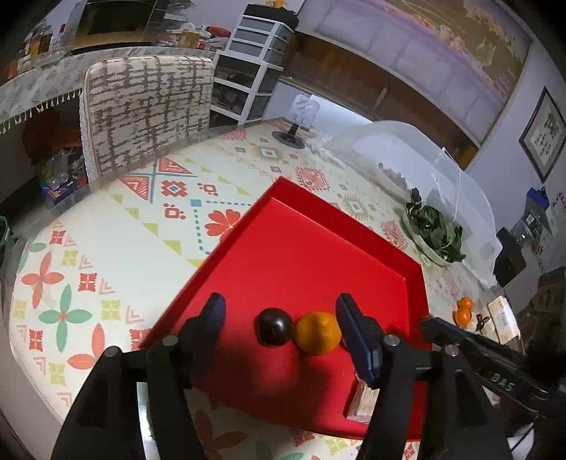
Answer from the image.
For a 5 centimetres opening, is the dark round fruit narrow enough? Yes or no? Yes.
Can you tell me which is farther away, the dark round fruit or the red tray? The red tray.
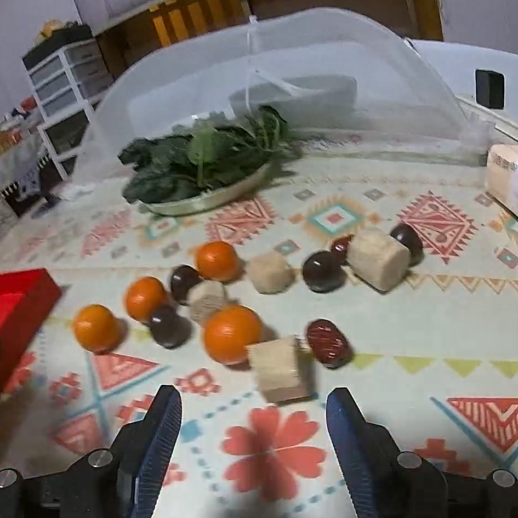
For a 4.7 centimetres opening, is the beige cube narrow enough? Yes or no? Yes.
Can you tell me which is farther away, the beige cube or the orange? The orange.
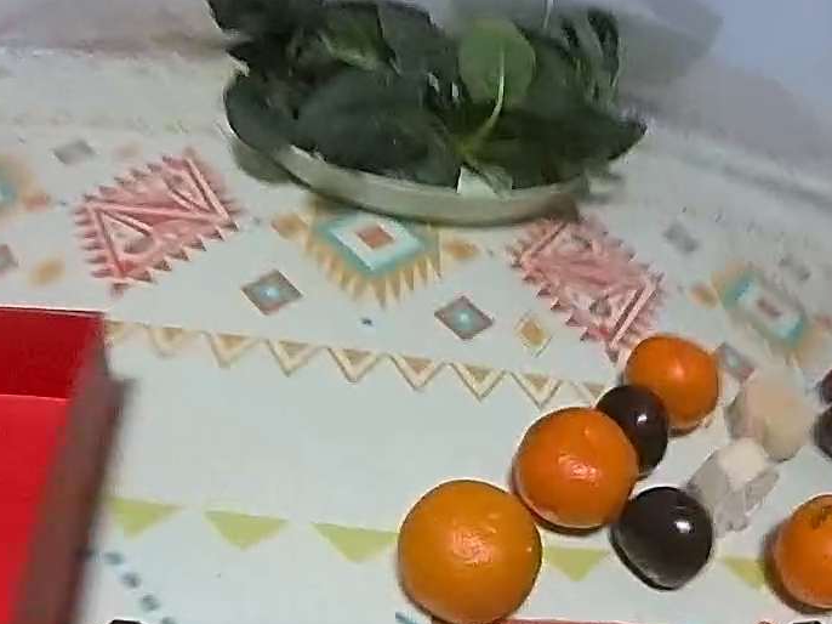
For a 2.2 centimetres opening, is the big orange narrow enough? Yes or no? No.
